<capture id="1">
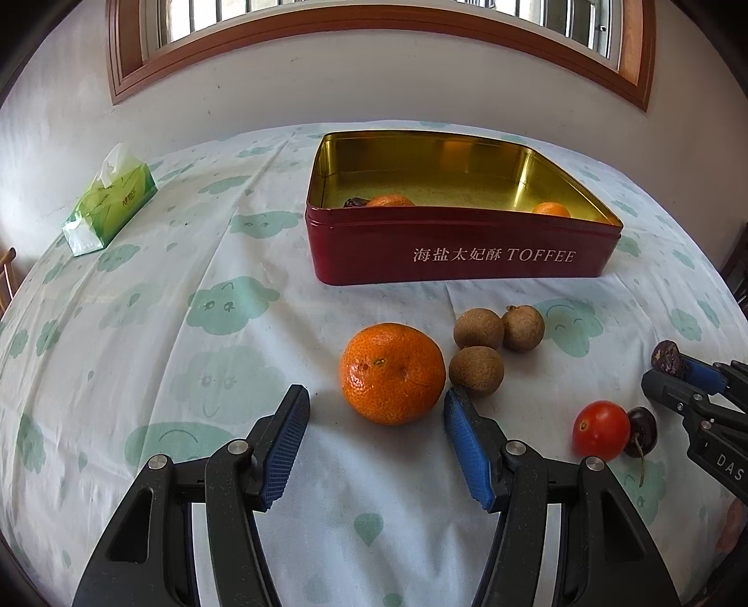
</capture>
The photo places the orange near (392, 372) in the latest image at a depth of 10.1 cm.
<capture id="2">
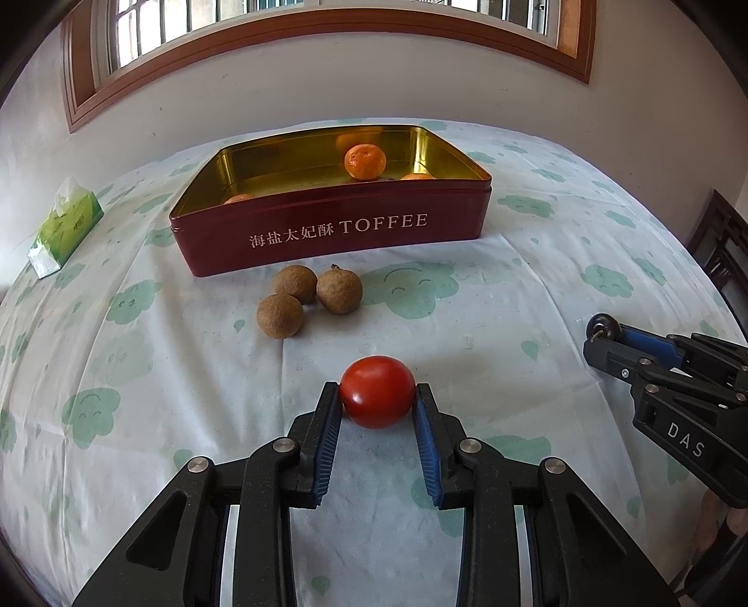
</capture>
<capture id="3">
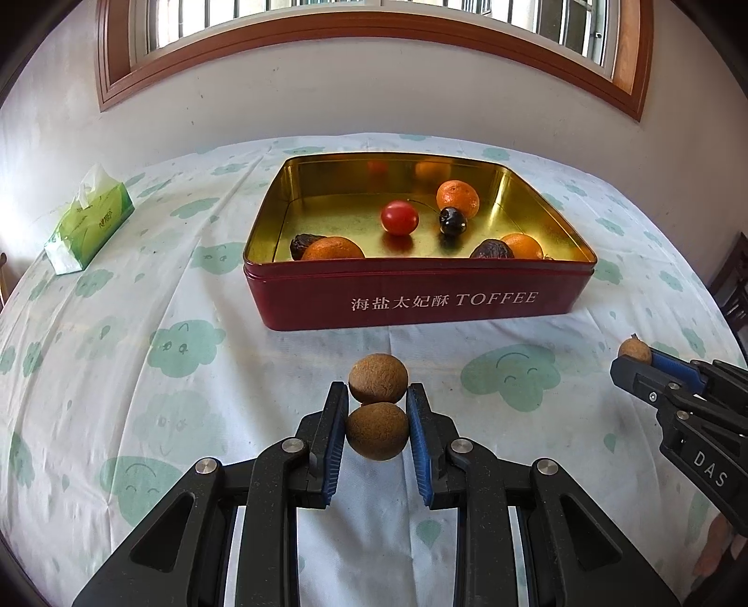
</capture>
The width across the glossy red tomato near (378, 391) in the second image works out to 2.9 cm.
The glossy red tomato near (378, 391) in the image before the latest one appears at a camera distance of 10.3 cm.
